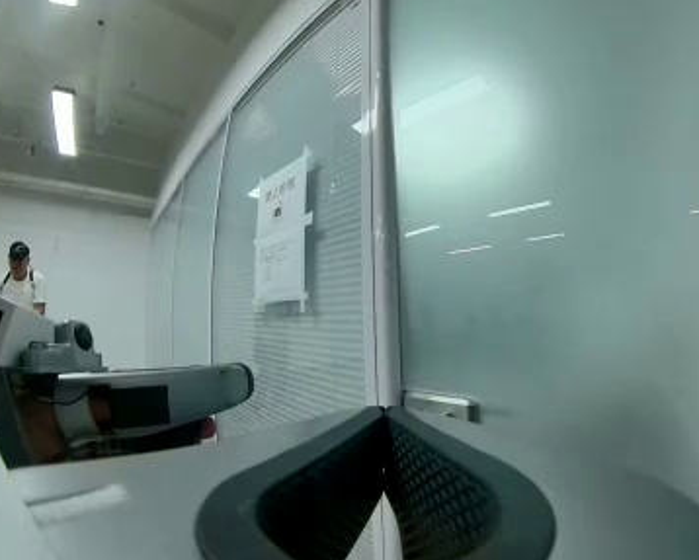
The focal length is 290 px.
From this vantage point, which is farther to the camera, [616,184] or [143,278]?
[143,278]

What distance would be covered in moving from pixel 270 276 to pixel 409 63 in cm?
71.0

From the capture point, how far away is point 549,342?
1.184ft

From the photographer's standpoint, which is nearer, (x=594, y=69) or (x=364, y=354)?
(x=594, y=69)

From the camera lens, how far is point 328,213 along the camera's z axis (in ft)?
2.401

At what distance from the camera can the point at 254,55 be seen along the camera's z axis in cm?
138.5

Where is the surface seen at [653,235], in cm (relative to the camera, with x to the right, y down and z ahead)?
(38.9, -5.8, 25.8)

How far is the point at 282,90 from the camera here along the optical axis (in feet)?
3.426

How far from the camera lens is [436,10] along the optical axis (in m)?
0.547

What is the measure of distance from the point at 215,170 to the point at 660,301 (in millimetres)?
1834

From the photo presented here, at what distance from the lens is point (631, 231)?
0.919ft

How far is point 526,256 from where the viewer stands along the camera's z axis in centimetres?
39.6

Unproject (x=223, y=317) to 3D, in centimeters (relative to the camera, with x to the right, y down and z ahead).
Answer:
(-53.7, 15.7, 122.2)

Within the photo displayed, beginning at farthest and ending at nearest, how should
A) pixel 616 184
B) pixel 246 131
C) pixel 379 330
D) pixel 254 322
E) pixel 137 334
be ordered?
pixel 137 334, pixel 246 131, pixel 254 322, pixel 379 330, pixel 616 184

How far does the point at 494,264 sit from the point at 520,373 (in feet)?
0.588

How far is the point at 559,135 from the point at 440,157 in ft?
0.739

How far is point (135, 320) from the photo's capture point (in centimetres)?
372.6

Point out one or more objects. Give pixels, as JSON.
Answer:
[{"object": "person", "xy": [20, 270]}, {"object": "handle", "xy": [440, 408]}]
